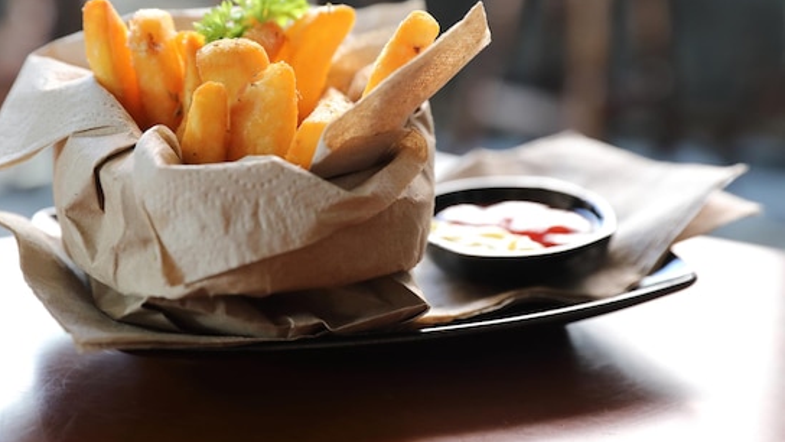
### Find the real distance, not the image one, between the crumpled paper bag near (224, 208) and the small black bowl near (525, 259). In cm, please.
13.5 cm

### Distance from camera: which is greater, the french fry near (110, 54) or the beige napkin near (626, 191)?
the beige napkin

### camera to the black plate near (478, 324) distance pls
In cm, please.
68.1 cm

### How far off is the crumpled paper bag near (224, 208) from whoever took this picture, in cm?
63.9 cm

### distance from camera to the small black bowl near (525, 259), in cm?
71.8 cm

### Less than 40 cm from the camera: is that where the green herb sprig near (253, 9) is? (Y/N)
N

